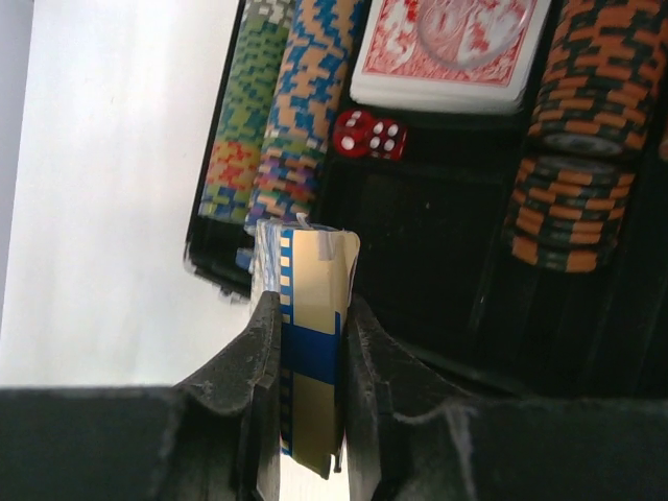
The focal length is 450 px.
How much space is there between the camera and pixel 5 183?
0.63m

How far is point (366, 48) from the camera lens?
0.818ft

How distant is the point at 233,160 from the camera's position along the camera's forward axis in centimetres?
28.3

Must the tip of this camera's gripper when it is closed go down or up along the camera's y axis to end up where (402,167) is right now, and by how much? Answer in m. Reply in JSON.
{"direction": "up", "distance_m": 0.061}

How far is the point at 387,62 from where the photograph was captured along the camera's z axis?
0.24m

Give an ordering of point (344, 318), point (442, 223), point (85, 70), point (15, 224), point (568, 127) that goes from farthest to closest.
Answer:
point (15, 224) → point (85, 70) → point (442, 223) → point (568, 127) → point (344, 318)

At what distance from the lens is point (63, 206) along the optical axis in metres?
0.50

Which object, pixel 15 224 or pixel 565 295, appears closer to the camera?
pixel 565 295

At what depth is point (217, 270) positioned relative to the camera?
283 millimetres

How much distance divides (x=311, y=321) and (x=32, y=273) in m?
0.55

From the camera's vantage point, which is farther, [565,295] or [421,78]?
[421,78]

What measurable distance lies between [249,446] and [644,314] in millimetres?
158

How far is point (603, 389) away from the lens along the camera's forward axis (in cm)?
16.2

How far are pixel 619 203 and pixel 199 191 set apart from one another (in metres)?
0.25

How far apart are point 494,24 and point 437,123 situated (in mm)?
50

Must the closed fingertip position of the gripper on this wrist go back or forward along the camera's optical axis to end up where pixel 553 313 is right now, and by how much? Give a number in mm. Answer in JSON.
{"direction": "forward", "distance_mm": 26}

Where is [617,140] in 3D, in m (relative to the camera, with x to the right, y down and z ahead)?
(0.102, -0.040, 0.162)

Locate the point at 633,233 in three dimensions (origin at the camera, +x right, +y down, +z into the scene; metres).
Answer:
(0.114, -0.007, 0.172)

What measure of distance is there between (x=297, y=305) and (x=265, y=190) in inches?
5.86

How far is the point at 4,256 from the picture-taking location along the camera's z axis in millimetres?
623

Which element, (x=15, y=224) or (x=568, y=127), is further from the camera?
(x=15, y=224)

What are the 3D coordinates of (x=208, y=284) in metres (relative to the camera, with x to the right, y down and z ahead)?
(-0.097, 0.026, 0.342)

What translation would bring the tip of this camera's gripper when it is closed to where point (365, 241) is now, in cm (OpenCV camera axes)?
(2.2, -2.2, 10.4)

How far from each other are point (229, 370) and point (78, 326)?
44.7 centimetres

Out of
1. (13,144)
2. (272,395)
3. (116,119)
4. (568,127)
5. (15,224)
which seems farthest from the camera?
(13,144)

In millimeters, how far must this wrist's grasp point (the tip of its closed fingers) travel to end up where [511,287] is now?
89

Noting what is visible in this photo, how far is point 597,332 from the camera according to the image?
0.17 m
